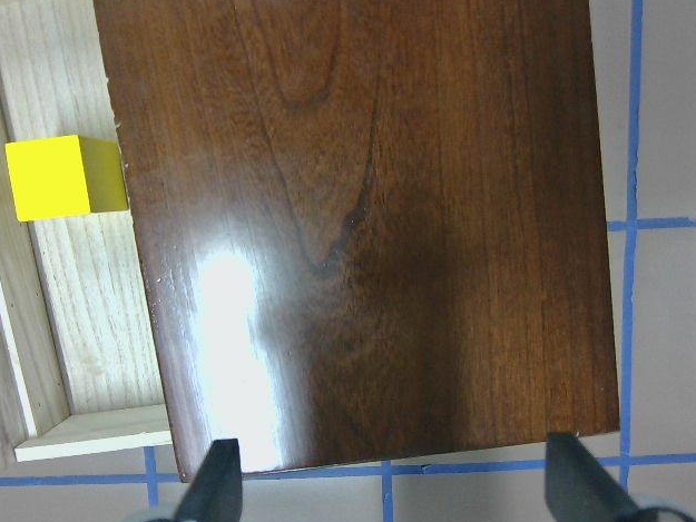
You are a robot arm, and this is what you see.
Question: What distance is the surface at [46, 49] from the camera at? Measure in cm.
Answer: ~42.9cm.

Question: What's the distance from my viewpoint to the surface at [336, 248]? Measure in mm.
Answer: ~318mm.

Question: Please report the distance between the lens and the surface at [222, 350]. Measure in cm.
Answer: ~32.5cm.

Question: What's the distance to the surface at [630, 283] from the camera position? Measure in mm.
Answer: ~497mm.

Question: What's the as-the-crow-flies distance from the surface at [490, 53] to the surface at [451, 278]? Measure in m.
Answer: ~0.135m.

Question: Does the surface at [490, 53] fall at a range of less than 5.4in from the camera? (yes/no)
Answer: No.

